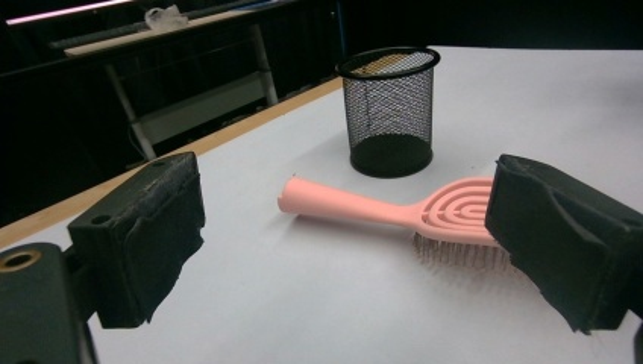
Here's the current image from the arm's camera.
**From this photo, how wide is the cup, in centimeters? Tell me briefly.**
The cup is approximately 7.6 cm in width.

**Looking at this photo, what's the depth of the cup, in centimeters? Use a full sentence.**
Along the camera's viewing axis, the cup is 30.4 cm out.

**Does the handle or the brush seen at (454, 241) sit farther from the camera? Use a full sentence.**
Depth comparison of the handle and the brush seen at (454, 241): the farther is the handle.

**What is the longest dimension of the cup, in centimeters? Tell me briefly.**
The maximum extent of the cup is roughly 12.6 cm.

